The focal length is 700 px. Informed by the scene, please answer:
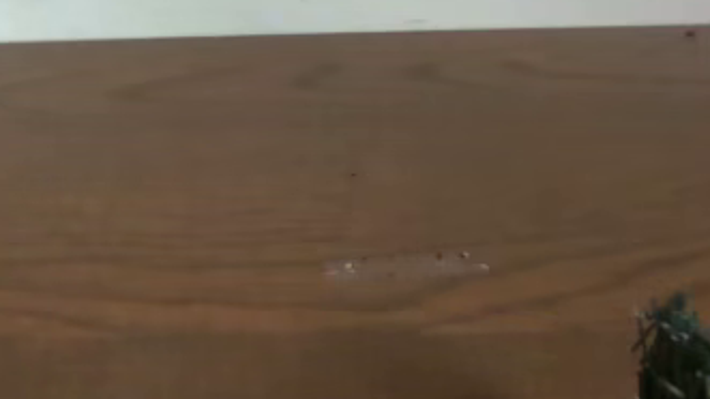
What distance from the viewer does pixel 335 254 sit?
37.3 cm

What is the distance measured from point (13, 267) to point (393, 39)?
1.205 feet

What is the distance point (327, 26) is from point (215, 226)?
0.271m

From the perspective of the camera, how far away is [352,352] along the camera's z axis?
32.0 cm

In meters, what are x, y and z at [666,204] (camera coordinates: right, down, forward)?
(0.174, 0.002, 0.415)

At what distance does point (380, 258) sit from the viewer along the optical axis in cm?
37.2

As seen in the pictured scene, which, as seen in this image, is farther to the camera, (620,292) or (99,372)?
(620,292)

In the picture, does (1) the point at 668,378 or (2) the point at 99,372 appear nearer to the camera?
(1) the point at 668,378

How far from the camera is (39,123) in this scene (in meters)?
0.474

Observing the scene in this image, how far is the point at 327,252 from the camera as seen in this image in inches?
14.75

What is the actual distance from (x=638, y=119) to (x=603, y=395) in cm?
24.7

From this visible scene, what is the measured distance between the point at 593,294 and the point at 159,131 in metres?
0.289

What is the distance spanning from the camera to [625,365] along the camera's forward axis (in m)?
0.321

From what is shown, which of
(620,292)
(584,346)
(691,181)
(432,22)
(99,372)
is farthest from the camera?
(432,22)

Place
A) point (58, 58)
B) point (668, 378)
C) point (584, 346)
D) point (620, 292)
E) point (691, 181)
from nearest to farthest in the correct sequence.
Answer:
point (668, 378), point (584, 346), point (620, 292), point (691, 181), point (58, 58)

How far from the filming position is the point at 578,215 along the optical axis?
0.405 m

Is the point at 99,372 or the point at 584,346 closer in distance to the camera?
the point at 99,372

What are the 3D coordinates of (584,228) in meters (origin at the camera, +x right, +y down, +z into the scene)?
(0.123, 0.015, 0.397)

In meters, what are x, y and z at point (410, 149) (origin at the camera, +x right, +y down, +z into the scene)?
(0.035, -0.033, 0.458)

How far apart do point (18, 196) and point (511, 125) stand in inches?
12.72

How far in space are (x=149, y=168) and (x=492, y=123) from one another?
232 mm

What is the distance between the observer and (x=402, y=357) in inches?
12.57

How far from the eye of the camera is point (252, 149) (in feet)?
1.488
